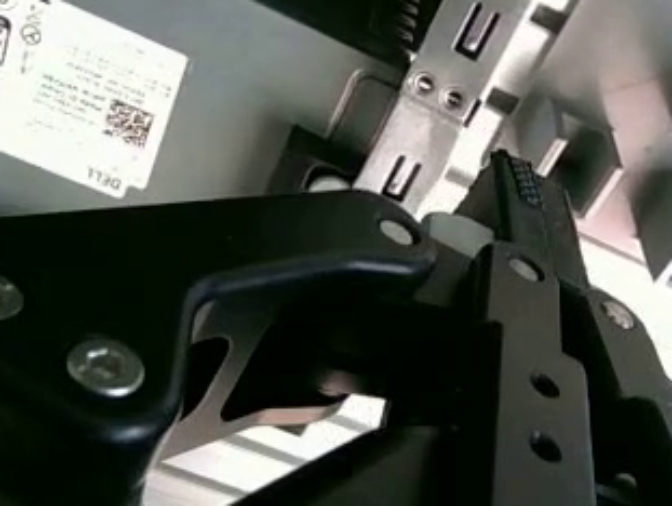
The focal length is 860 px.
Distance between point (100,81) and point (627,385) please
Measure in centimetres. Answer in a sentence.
The Euclidean distance from point (100,81) to point (627,385) measures 14.4 centimeters.
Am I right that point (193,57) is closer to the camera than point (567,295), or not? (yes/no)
no
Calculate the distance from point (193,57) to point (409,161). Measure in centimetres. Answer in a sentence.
The distance from point (193,57) to point (409,161) is 5.4 centimeters.
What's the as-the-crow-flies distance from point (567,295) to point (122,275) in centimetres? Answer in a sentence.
distance from point (567,295) to point (122,275) is roughly 6.6 centimeters
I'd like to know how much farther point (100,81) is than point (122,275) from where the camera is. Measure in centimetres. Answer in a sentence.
The depth gap between point (122,275) and the farther point (100,81) is 11.2 centimeters.
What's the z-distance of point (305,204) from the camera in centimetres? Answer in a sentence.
Point (305,204) lies at roughly 11.5 centimeters from the camera.
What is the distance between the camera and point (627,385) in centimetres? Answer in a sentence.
Point (627,385) appears at a camera distance of 10.7 centimeters.
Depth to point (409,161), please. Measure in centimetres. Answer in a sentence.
The distance between the lens and point (409,161) is 18.9 centimeters.
